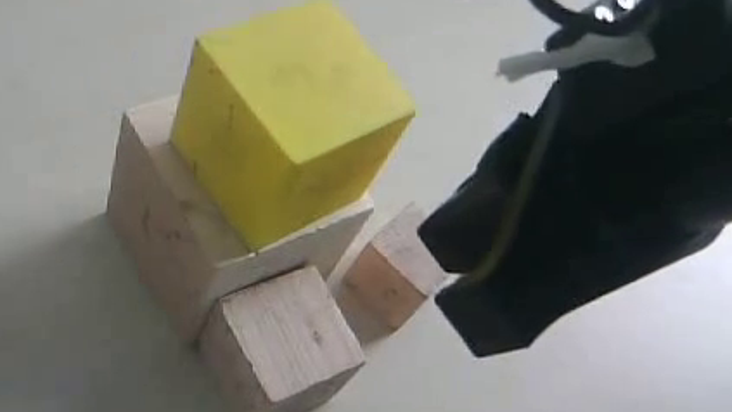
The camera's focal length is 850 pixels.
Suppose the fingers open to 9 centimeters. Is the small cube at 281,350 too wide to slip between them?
Nope.
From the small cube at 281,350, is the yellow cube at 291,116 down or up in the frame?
Up.
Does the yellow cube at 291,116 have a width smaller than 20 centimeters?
Yep.
